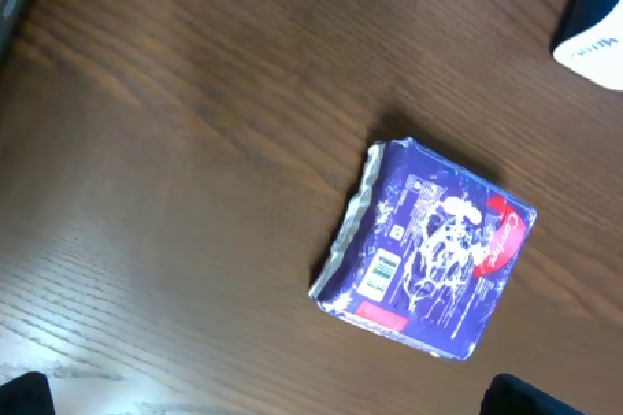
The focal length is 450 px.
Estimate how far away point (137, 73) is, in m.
0.296
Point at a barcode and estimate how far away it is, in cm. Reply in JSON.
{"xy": [378, 277], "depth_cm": 29.6}
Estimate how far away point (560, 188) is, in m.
0.389
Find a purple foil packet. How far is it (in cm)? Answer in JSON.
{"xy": [433, 233], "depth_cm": 30.0}
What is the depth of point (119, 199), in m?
0.304
